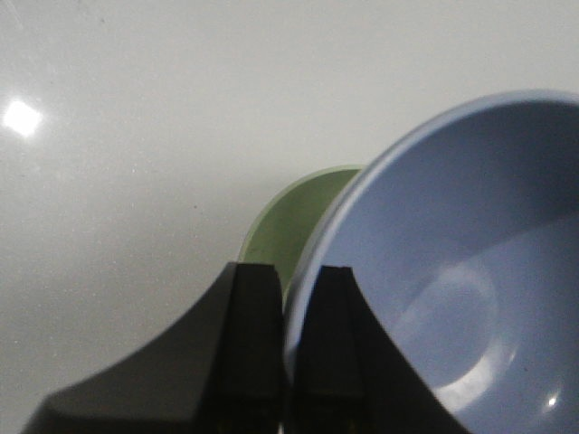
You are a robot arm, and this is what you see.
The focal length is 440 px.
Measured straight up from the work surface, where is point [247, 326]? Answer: 0.179 meters
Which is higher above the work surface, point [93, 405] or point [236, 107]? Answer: point [93, 405]
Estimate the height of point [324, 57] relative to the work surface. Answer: 0.000 meters
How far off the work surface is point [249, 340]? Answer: 0.183 meters
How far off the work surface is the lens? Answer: 0.274 meters
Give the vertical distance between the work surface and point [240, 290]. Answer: 0.167 meters
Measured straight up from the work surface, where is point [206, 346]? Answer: 0.190 meters
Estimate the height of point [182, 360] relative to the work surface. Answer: 0.193 meters
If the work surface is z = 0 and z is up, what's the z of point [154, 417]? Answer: 0.207 meters
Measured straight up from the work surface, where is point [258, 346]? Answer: 0.185 meters
